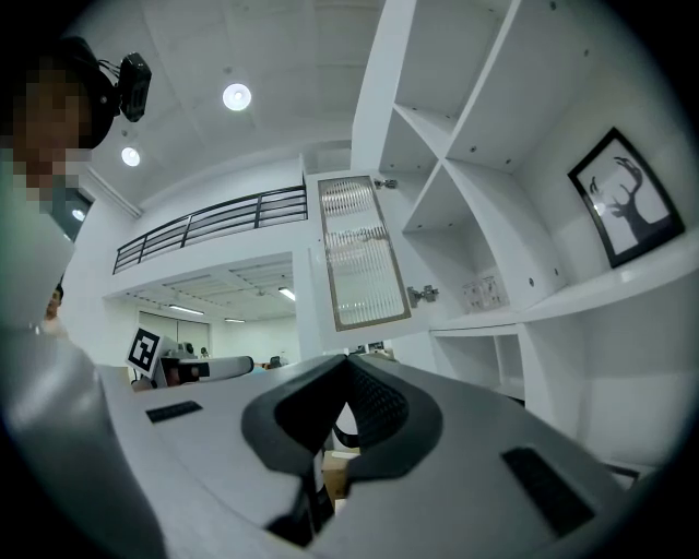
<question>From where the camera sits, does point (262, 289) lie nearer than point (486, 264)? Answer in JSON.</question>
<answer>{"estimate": false}</answer>
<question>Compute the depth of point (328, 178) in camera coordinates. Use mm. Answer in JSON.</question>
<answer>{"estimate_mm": 598}</answer>
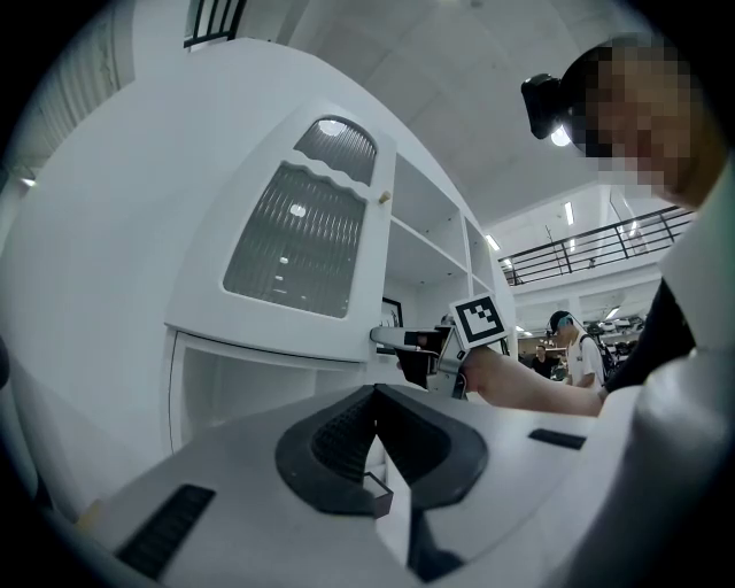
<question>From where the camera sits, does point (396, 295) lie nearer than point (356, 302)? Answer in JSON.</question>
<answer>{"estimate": false}</answer>
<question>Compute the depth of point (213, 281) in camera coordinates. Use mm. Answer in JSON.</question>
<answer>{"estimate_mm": 172}</answer>
